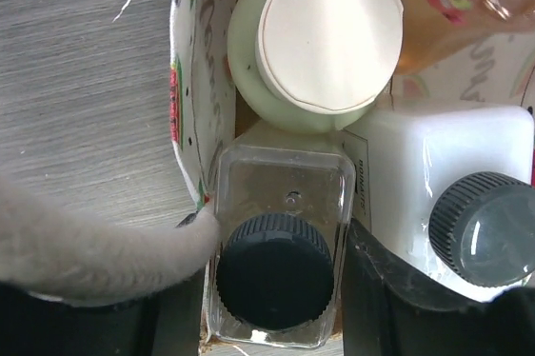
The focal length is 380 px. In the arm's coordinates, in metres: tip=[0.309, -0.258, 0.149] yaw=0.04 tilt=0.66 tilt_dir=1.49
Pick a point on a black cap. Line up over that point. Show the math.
Black cap: at (275, 271)
Spot straight below the gripper: (256, 164)
Gap right in the picture ≈ -0.004 m
Gap up in the picture ≈ 0.007 m, ignoring height (the point only appears below the landing spot because of the viewpoint)
Picture right, in the arm's axes = (cos(yaw), sin(yaw)) = (cos(0.04), sin(0.04)) = (0.999, 0.040)
Picture up, in the arm's axes = (-sin(yaw), cos(yaw)) = (-0.040, 0.999)
Move = gap right × picture right + gap up × picture up = -0.004 × (0.999, 0.040) + 0.007 × (-0.040, 0.999) = (-0.004, 0.007) m
Goal = tip + move = (0.309, -0.258) + (-0.004, 0.007) = (0.305, -0.251) m
Distance to move = √((-0.004)² + 0.007²) = 0.008 m
Already lined up (within 0.02 m)? 0.008 < 0.02, so yes
